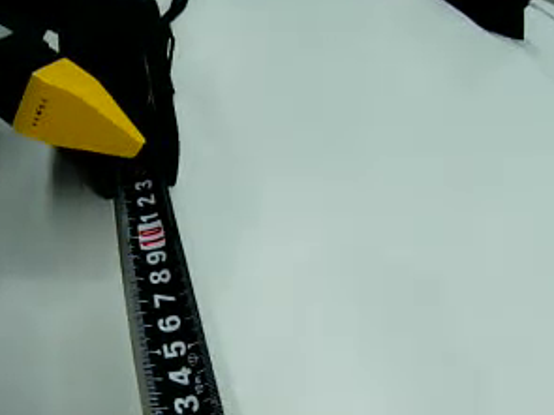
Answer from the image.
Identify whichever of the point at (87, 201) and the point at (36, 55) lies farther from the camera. The farther one is the point at (87, 201).
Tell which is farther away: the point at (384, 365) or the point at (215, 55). That would be the point at (215, 55).
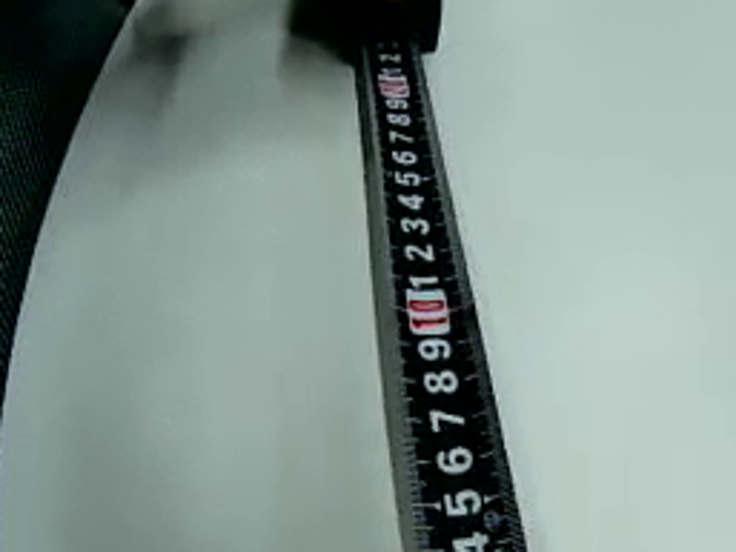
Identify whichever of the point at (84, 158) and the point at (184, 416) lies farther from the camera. The farther one is the point at (84, 158).
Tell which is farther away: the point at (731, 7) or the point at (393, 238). That would be the point at (731, 7).
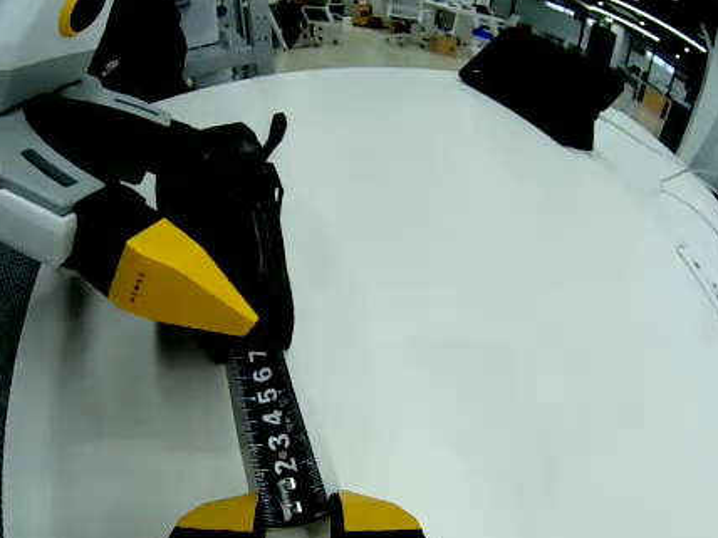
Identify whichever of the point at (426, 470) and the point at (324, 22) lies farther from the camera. The farther one is the point at (324, 22).
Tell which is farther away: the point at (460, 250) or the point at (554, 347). That would be the point at (460, 250).
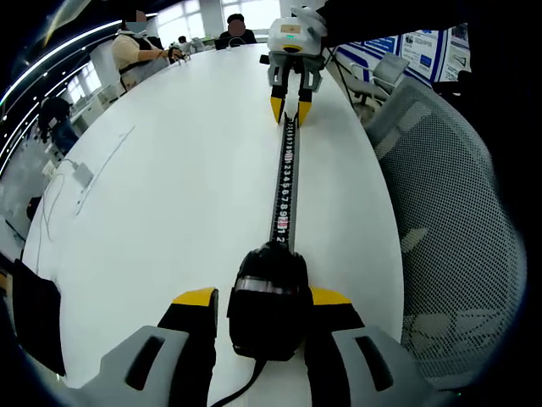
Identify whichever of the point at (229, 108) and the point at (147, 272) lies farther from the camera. The farther one is the point at (229, 108).
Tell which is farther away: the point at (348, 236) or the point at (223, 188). That would be the point at (223, 188).
